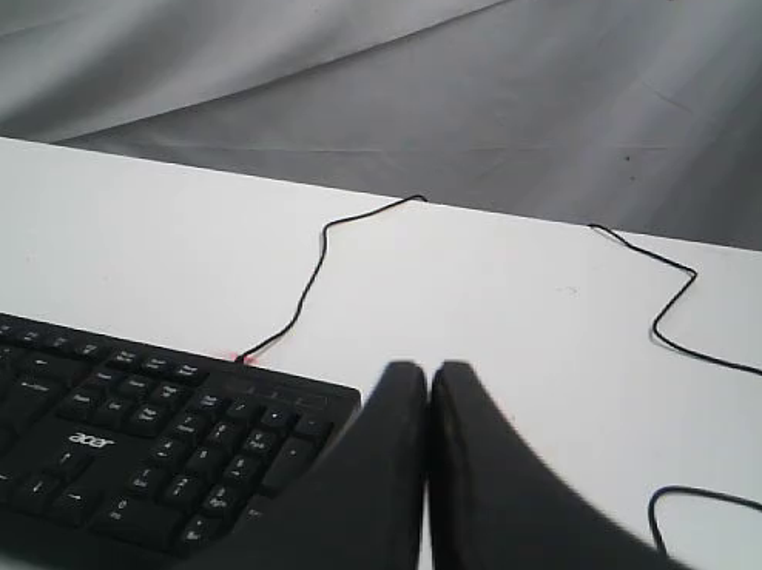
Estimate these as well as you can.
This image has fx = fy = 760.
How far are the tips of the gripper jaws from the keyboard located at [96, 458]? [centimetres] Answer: 29.8 centimetres.
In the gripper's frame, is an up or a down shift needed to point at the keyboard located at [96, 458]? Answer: Down.
